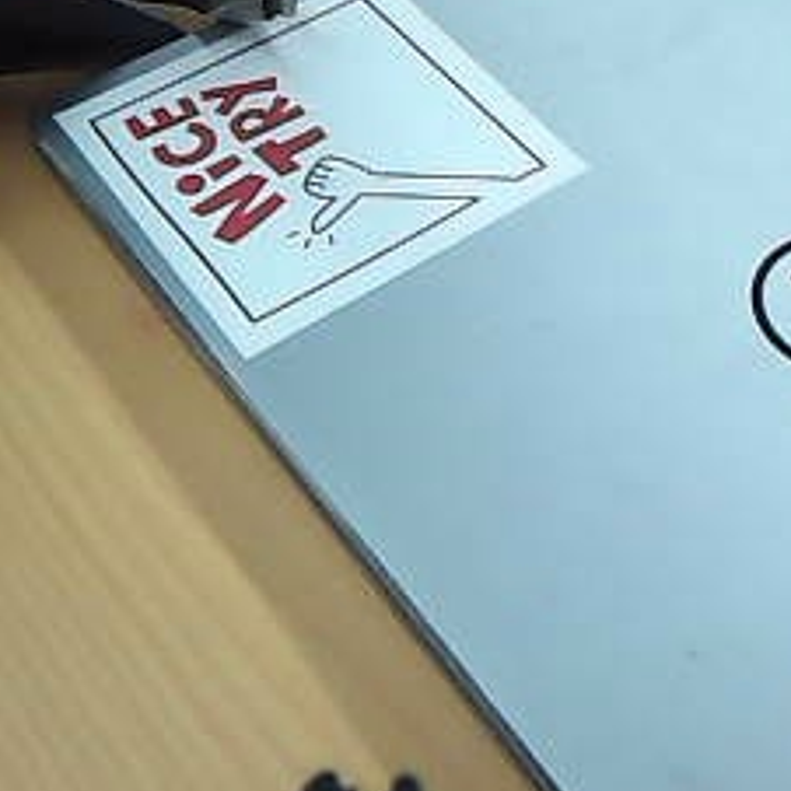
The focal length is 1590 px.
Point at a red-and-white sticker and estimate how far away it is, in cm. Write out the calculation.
Location: (316, 152)
Edge pixels: (149, 236), (471, 59)
Apparent span = sqrt((471 - 149)**2 + (236 - 59)**2) = 367 px
Real span ~ 8.9 cm
Depth = focal length * real span / apparent span = 1590 * 8.9 / 367 = 38.6 cm
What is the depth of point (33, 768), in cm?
28.8
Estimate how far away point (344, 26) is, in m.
0.394
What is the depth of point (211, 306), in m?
0.335
